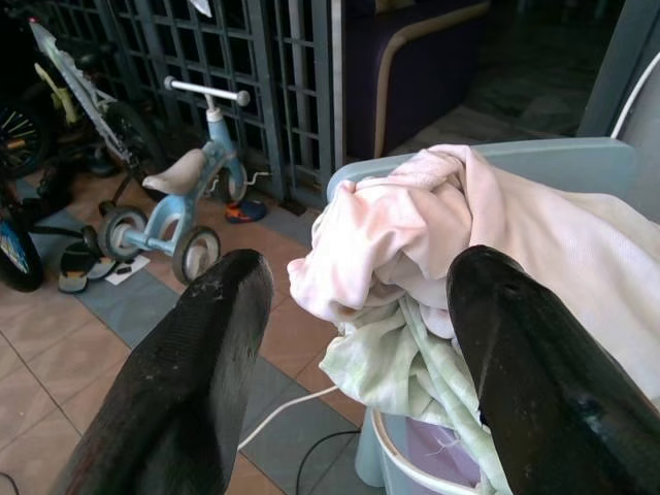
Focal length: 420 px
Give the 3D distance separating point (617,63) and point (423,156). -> 26.0 in or so.
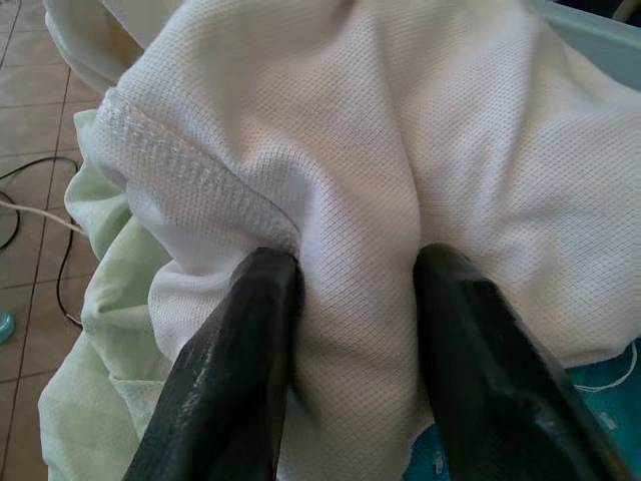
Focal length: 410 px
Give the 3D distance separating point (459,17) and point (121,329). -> 5.4 in or so.
